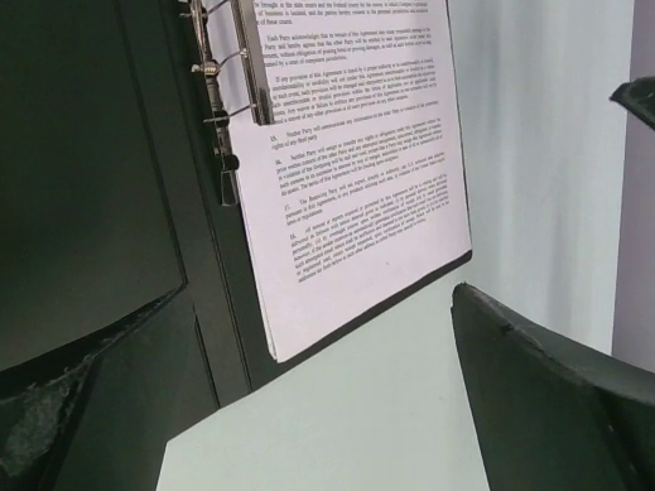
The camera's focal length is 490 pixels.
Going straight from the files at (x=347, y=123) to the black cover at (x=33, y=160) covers 17.8 cm.
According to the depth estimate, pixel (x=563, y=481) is 8.2 cm from the camera.
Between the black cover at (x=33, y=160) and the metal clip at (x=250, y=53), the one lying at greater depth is the metal clip.
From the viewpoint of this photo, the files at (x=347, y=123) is 30.7 cm away.
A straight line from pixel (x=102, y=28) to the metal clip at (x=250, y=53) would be 6.5 cm long.
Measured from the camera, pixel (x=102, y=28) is 20.3 cm away.
